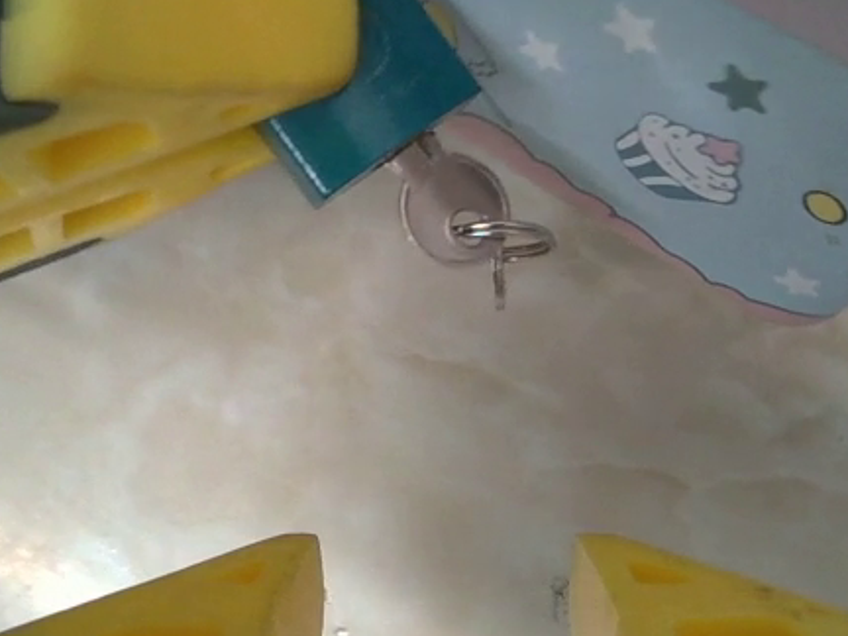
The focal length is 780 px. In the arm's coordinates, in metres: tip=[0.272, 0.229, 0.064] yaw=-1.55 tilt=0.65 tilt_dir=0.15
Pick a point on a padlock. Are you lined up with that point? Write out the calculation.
Padlock: pixel (373, 77)
Where the gripper would land if lowered straight down: (472, 523)
Offset right in the picture ≈ -0.007 m
Offset up in the picture ≈ 0.056 m
Picture right, in the arm's axes = (cos(yaw), sin(yaw)) = (cos(-1.55), sin(-1.55)) = (0.021, -1.000)
Picture up, in the arm's axes = (-sin(yaw), cos(yaw)) = (1.000, 0.021)
Move = offset right × picture right + offset up × picture up = -0.007 × (0.021, -1.000) + 0.056 × (1.000, 0.021) = (0.056, 0.008) m
New position = tip + move = (0.272, 0.229) + (0.056, 0.008) = (0.328, 0.237) m
Distance to move = √(0.056² + 0.008²) = 0.057 m
Lined up (within 0.02 m)? 0.057 ≥ 0.02, so no
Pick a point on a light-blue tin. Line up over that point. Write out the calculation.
Light-blue tin: pixel (735, 97)
Where the gripper would land if lowered straight down: (472, 523)
Offset right in the picture ≈ 0.033 m
Offset up in the picture ≈ 0.053 m
Picture right, in the arm's axes = (cos(yaw), sin(yaw)) = (cos(-1.55), sin(-1.55)) = (0.021, -1.000)
Picture up, in the arm's axes = (-sin(yaw), cos(yaw)) = (1.000, 0.021)
Move = offset right × picture right + offset up × picture up = 0.033 × (0.021, -1.000) + 0.053 × (1.000, 0.021) = (0.054, -0.032) m
New position = tip + move = (0.272, 0.229) + (0.054, -0.032) = (0.326, 0.197) m
Distance to move = √(0.054² + (-0.032)²) = 0.063 m
Lined up to begin with (within 0.02 m)? 0.063 ≥ 0.02, so no
